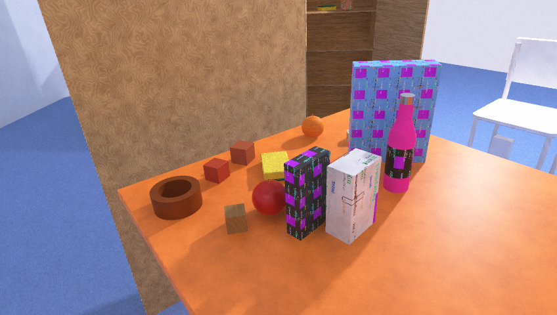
is the block @ 216,170 further away than 60 cm from cam
Answer:
yes
From where the camera sits, does the surface at 92,270 lie nearer than the cube @ 236,218?
Answer:
no
How far off is the cube @ 236,218 from the surface at 358,153?
Answer:
27.7 cm
How far off is the bottle @ 401,147 from whoever took this picture?
Answer:
75.2 cm
Roughly how far is the bottle @ 401,147 from the block @ 216,170 in the actual scene?
Answer:
44.5 cm
depth from camera for the surface at 393,237
Answer:
67.3 cm
